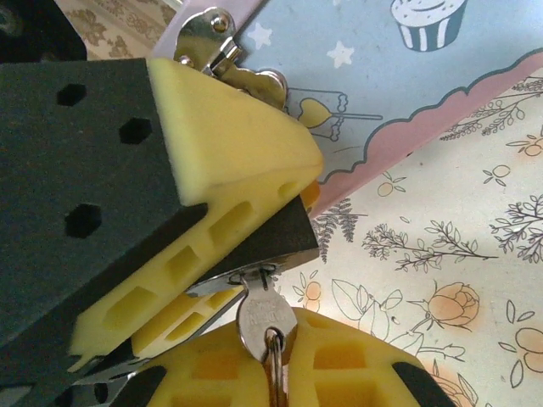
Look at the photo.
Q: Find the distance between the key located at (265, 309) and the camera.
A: 7.4 centimeters.
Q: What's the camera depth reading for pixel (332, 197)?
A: 9.6 centimeters.
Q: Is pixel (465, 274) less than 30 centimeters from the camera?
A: Yes.
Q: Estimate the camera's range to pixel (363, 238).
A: 17.1 centimeters.
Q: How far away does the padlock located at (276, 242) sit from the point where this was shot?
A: 7.1 centimeters.
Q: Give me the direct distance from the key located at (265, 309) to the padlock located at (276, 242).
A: 1.6 centimeters.
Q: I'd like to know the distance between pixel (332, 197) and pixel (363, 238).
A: 8.3 centimeters.
